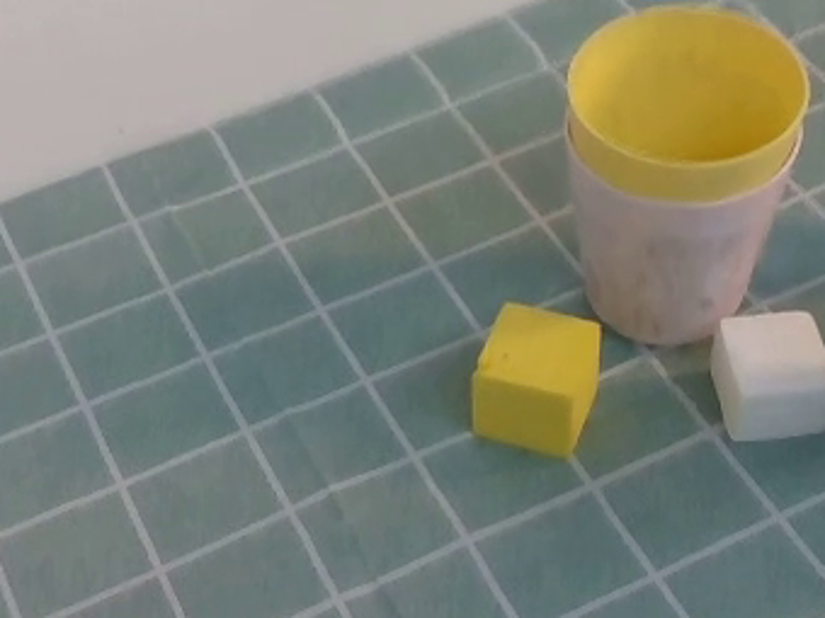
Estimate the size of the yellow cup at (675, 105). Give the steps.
Real span ≈ 7.7 cm
Edge pixels: (571, 105), (806, 105)
Span in pixels = 806 - 571 = 235 px
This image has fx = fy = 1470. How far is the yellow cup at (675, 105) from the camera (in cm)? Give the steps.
Distance = focal length × real span / span in pixels = 1470 × 7.7 / 235 = 48.2 cm
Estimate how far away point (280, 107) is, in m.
0.657
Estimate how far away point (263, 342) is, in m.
0.568
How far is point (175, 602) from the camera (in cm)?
49.5
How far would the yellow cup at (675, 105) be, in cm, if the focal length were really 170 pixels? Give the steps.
Distance = focal length × real span / span in pixels = 170 × 7.7 / 235 = 5.6 cm
